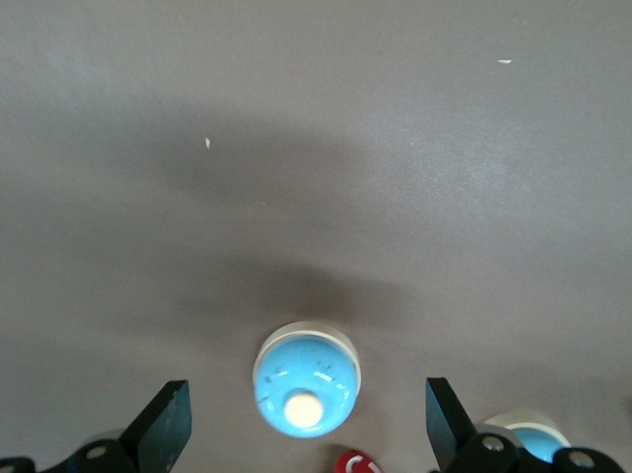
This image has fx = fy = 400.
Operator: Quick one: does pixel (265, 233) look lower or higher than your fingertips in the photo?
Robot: In the photo, pixel (265, 233) appears higher than the fingertips.
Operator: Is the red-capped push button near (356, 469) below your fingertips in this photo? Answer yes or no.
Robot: Yes.
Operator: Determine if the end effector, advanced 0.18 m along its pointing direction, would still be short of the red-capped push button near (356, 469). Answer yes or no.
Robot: no
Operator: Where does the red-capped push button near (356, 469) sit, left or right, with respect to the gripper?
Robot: Right, no doubt.
